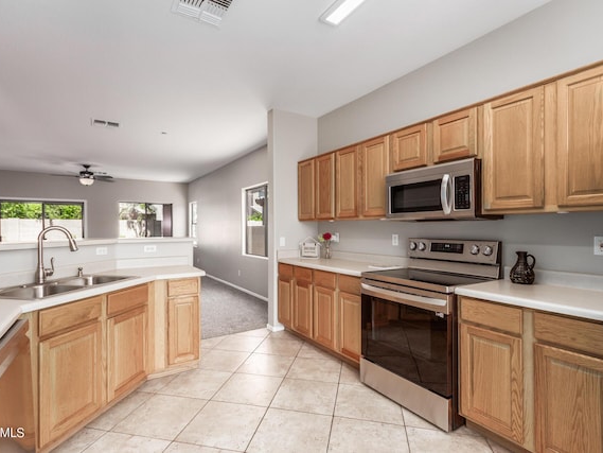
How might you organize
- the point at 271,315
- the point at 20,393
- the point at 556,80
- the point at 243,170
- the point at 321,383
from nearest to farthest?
the point at 20,393, the point at 556,80, the point at 321,383, the point at 271,315, the point at 243,170

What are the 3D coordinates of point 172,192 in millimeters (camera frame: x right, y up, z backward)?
(-3879, 1013, -9447)

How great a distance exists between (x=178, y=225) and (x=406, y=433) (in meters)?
8.78

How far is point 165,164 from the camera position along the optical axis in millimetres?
7057

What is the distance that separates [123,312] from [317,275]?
5.78 feet

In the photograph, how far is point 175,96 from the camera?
348 cm

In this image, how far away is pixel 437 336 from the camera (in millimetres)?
2079

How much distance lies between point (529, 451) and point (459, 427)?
406mm

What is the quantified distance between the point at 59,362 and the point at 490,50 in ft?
11.6

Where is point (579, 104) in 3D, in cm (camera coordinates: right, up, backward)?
(147, 65, -176)

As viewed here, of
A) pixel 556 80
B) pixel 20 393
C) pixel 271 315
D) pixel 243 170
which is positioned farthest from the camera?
pixel 243 170

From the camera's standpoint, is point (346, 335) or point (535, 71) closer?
point (535, 71)

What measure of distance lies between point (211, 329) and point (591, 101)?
3998 millimetres

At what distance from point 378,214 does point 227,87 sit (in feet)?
6.63

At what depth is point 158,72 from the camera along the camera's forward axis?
2941 mm

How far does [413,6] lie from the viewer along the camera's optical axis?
7.13 ft

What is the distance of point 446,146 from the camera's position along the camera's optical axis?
7.97ft

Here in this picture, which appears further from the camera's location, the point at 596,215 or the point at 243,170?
the point at 243,170

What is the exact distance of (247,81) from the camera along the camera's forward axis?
3176mm

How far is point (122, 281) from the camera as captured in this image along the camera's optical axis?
2.26 metres

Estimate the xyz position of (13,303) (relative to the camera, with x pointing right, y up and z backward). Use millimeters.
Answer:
(-1428, -383, -1532)

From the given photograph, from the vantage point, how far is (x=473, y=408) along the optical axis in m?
1.95
